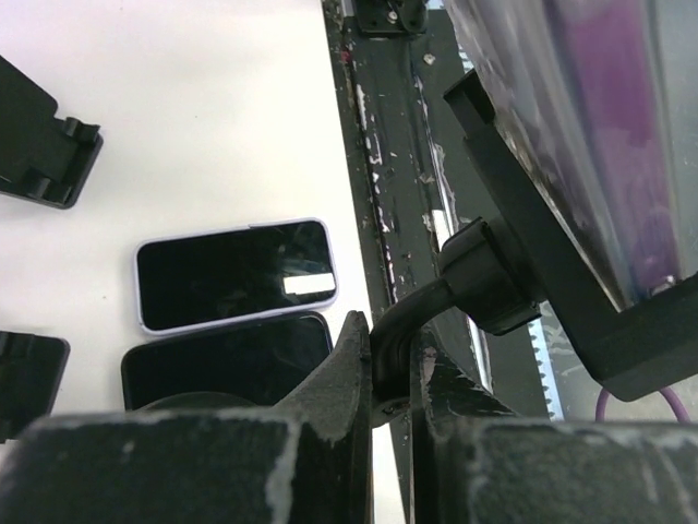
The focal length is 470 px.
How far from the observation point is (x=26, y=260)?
14.94 inches

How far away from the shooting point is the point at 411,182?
0.43 m

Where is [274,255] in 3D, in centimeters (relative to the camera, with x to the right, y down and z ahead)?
(-5.9, -0.5, 39.0)

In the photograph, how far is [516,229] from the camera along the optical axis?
104mm

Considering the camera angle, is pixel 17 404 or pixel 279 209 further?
pixel 279 209

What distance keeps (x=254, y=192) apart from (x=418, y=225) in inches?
5.65

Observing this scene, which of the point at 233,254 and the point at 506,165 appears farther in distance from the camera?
the point at 233,254

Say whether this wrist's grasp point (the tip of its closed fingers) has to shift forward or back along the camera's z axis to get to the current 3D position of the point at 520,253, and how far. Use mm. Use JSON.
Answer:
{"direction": "back", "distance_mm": 44}

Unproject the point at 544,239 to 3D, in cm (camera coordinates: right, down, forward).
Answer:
(4.3, -0.5, 10.0)

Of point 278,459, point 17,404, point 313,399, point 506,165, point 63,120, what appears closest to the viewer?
point 278,459

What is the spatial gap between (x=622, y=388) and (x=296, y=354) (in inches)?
11.73

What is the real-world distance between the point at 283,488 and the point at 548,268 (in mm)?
82

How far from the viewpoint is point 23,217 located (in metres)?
0.39

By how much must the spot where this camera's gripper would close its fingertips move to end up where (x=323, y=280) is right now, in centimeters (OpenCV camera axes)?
(-3.5, -0.5, 24.1)

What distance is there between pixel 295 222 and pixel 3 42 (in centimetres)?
28.4

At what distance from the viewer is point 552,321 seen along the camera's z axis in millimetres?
403

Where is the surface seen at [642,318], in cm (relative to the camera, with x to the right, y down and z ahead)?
(5.7, 1.1, 8.5)

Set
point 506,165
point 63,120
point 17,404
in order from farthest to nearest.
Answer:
point 63,120 > point 17,404 > point 506,165

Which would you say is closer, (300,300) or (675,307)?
(675,307)

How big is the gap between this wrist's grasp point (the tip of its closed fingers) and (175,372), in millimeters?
261

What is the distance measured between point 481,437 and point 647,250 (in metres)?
0.06

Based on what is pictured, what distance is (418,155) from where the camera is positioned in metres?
0.43

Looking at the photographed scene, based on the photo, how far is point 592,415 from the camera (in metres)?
0.39

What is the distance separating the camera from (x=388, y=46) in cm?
46.2

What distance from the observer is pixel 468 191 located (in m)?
0.43

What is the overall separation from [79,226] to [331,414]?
1.246ft

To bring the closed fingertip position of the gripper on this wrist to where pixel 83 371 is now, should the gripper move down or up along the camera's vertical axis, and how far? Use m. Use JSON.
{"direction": "down", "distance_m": 0.060}
